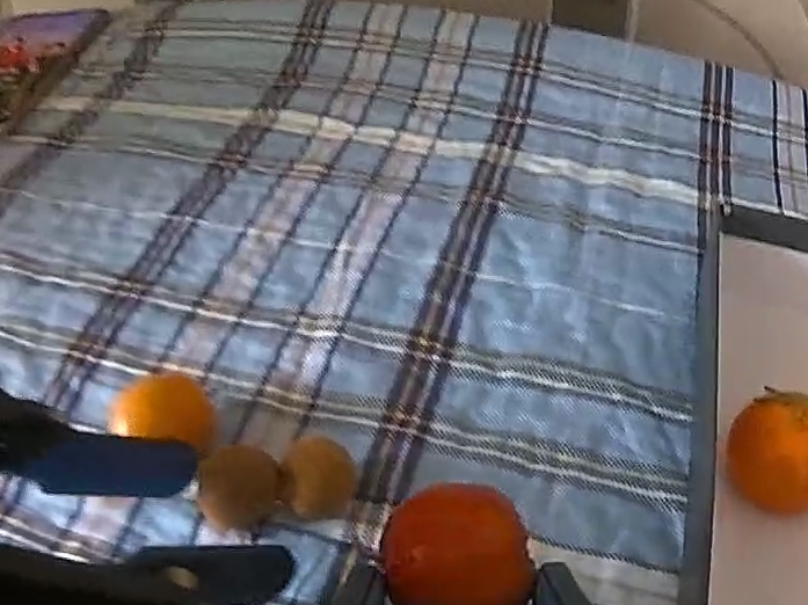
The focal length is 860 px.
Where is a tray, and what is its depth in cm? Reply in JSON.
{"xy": [802, 303], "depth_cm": 32.0}
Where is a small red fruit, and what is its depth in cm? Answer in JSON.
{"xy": [455, 544], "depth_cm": 13.5}
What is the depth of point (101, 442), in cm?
22.0
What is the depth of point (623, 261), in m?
0.351
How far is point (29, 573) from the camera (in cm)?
15.5
